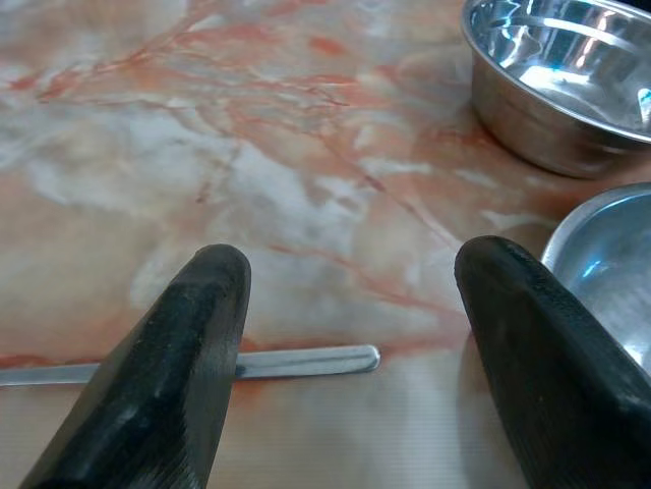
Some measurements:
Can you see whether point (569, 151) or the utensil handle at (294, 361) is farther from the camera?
Looks like point (569, 151).
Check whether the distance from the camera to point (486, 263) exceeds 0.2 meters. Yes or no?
no
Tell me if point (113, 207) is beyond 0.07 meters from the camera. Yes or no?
yes
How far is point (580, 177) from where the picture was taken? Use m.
The camera is 0.217 meters from point (580, 177).
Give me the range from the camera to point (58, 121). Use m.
That's 0.200 meters.
